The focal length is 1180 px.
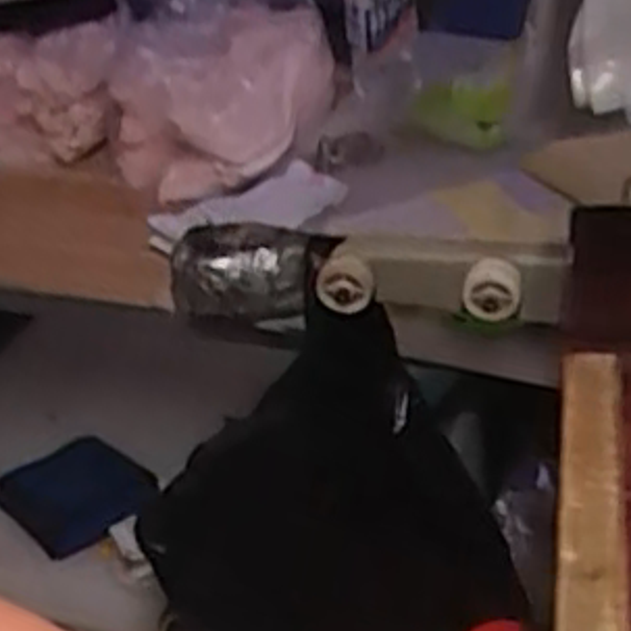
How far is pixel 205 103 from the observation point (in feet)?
4.107

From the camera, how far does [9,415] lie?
1.634 meters

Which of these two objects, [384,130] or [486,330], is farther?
[384,130]

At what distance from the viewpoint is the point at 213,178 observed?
126.7cm

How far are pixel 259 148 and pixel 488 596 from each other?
51.2 centimetres

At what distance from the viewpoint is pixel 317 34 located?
139.0 centimetres

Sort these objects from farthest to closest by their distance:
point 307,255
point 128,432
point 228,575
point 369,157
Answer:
point 128,432 → point 369,157 → point 228,575 → point 307,255

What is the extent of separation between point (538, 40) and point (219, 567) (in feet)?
1.870

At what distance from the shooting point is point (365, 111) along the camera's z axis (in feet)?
4.598

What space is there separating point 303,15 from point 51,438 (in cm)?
65.3

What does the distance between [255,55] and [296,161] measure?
4.53 inches

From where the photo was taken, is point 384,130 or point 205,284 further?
point 384,130

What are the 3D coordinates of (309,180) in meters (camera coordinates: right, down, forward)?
(-0.006, -0.139, 1.248)

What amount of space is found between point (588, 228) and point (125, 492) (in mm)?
780

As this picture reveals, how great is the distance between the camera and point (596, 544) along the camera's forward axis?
0.563 m

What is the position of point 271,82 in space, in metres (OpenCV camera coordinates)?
(-0.043, -0.234, 1.224)

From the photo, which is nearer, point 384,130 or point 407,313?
point 407,313

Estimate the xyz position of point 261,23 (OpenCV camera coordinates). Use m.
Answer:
(-0.058, -0.321, 1.350)

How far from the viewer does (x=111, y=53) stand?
1.279 metres

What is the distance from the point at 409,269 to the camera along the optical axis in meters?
0.867

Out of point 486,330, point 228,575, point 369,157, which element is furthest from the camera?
point 369,157

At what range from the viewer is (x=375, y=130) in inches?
55.12

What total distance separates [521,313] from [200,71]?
0.516 meters
